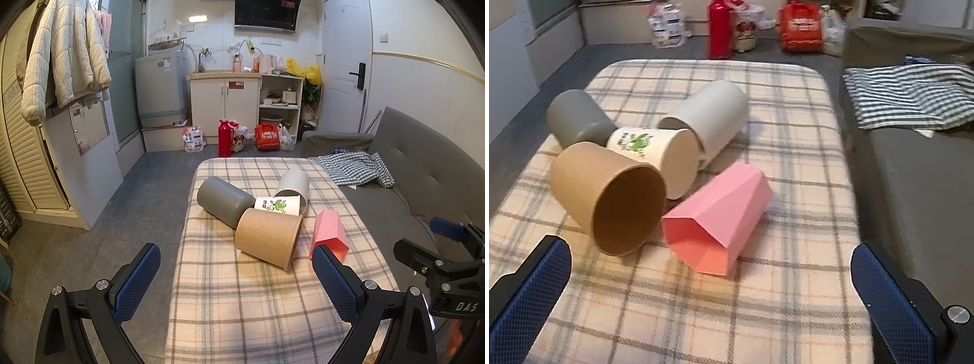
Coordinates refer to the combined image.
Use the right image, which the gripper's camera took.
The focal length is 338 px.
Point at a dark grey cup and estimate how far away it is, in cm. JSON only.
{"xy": [578, 116], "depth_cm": 35.7}
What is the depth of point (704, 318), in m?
0.25
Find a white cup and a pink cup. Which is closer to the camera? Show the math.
White cup: at (657, 157), depth: about 30.7 cm
Pink cup: at (718, 227), depth: about 24.8 cm
Compare the depths: 24.8 < 30.7
Closer to the camera: pink cup
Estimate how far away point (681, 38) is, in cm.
191.7
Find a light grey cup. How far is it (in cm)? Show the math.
Location: (714, 116)
Endpoints: (688, 97), (733, 139)
Size in pixels = sqrt((733 - 688)^2 + (139 - 97)^2) = 62 px
Physical size: about 7.2 cm
Depth = focal length * physical size / size in pixels = 338 * 7.2 / 62 = 39.3 cm
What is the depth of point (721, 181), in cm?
29.6
